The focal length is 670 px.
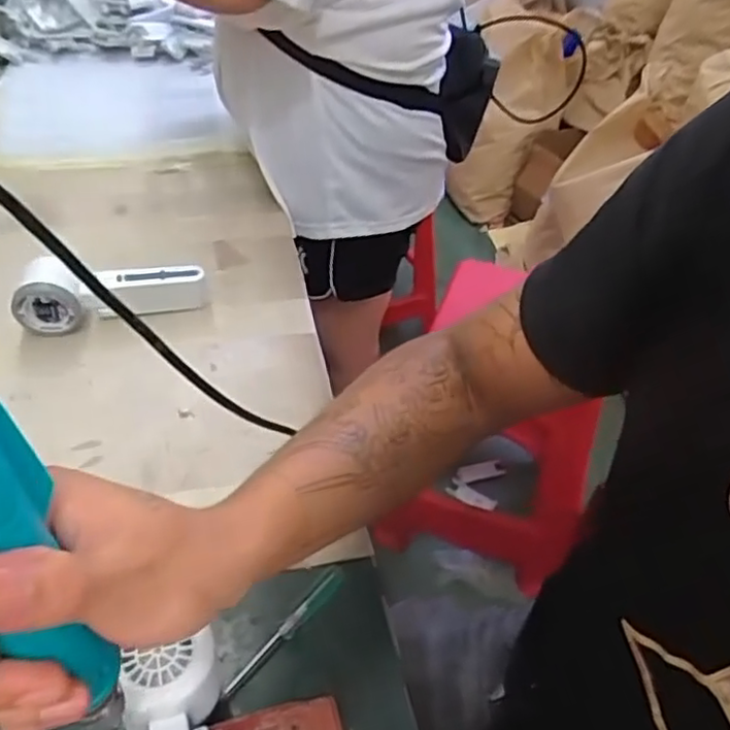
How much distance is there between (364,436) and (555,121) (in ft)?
7.14

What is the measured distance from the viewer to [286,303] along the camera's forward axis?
2.258ft

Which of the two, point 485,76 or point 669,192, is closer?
point 669,192

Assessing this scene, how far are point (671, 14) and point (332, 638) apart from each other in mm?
2144

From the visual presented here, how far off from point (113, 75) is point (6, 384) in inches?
29.21

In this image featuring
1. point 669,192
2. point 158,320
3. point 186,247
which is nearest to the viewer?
point 669,192

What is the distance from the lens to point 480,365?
424mm

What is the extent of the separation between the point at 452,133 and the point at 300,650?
2.198ft

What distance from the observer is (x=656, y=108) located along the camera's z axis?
1.71 metres

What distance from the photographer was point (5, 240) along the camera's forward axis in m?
0.75

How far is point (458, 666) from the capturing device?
0.56 meters

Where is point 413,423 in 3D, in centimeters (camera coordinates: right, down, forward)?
(3.0, 3.5, 40.8)

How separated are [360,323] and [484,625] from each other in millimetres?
562

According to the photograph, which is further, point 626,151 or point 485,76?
point 626,151

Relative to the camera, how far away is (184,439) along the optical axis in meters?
0.55

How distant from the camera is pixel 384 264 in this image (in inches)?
35.84

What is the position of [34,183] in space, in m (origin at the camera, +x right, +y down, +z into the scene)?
(-0.404, -0.222, 0.821)

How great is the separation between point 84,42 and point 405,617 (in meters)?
1.09

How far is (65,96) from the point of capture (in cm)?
105.4

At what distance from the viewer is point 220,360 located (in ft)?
2.02

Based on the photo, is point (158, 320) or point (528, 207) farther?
point (528, 207)

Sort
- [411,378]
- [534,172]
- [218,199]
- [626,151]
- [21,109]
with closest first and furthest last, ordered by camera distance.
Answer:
[411,378], [218,199], [21,109], [626,151], [534,172]

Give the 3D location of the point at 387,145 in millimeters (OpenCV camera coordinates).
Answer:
(26, -262, 804)
